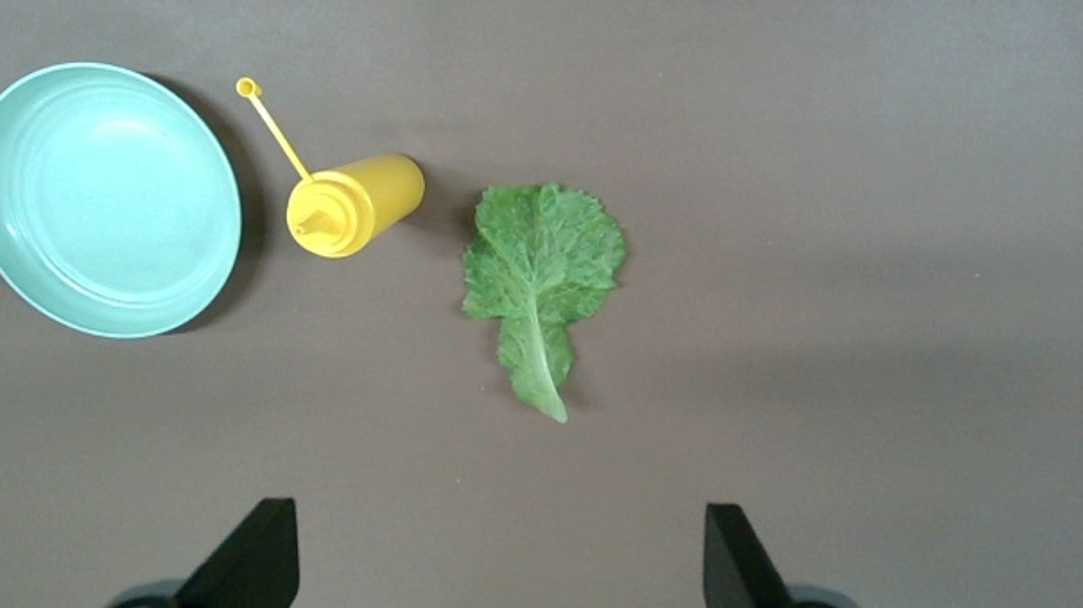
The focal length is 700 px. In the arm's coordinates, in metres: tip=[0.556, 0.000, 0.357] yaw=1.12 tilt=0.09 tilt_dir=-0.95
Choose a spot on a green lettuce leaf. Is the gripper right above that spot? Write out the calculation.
Green lettuce leaf: at (540, 275)
Going straight down, the gripper lands at: (553, 259)
Offset right in the image ≈ -0.009 m
Offset up in the image ≈ -0.011 m
Image right, in the arm's axes = (cos(yaw), sin(yaw)) = (cos(1.12), sin(1.12)) = (0.436, 0.900)
Image up, in the arm's axes = (-sin(yaw), cos(yaw)) = (-0.900, 0.436)
Move = offset right × image right + offset up × image up = -0.009 × (0.436, 0.900) + (-0.011) × (-0.900, 0.436) = (0.006, -0.013) m
Goal = tip + move = (0.556, 0.000) + (0.006, -0.013) = (0.562, -0.013) m
Length of the move = √(0.006² + (-0.013)²) = 0.014 m
Lined up (within 0.02 m)? 0.014 < 0.02, so yes
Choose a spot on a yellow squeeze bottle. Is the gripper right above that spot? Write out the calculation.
Yellow squeeze bottle: at (354, 205)
Going straight down, the gripper lands at: (553, 259)
Offset right in the image ≈ -0.100 m
Offset up in the image ≈ 0.053 m
Image right, in the arm's axes = (cos(yaw), sin(yaw)) = (cos(1.12), sin(1.12)) = (0.436, 0.900)
Image up, in the arm's axes = (-sin(yaw), cos(yaw)) = (-0.900, 0.436)
Move = offset right × image right + offset up × image up = -0.100 × (0.436, 0.900) + 0.053 × (-0.900, 0.436) = (-0.091, -0.067) m
Goal = tip + move = (0.556, 0.000) + (-0.091, -0.067) = (0.465, -0.067) m
Length of the move = √((-0.091)² + (-0.067)²) = 0.113 m
Lined up (within 0.02 m)? 0.113 ≥ 0.02, so no
